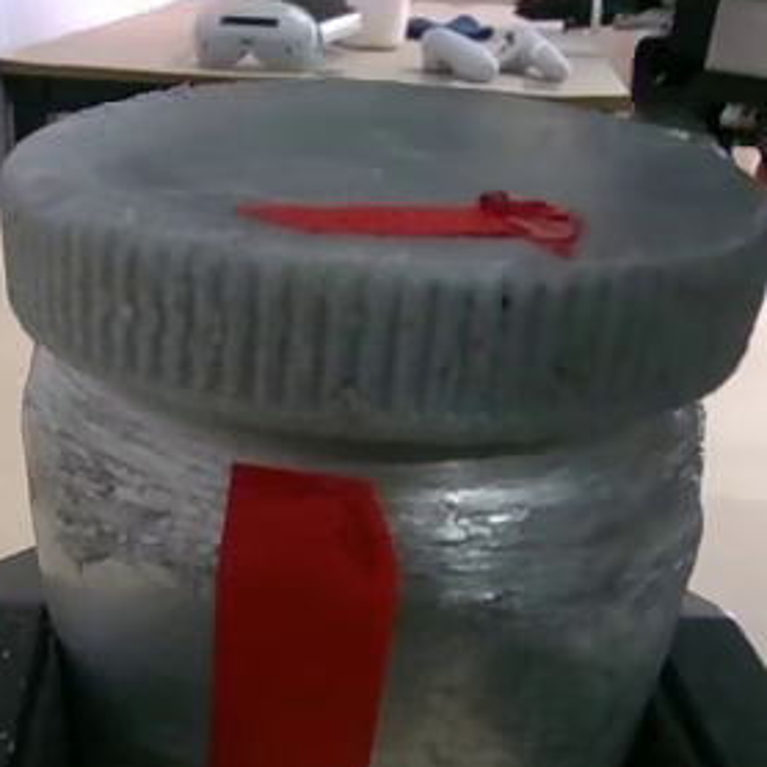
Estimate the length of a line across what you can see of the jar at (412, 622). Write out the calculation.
Actual size ~ 3.8 cm
Edge pixels: (53, 622), (674, 622)
Apparent size = 674 - 53 = 621 px
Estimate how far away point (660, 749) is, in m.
0.068
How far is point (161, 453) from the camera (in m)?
0.060
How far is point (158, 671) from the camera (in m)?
0.065
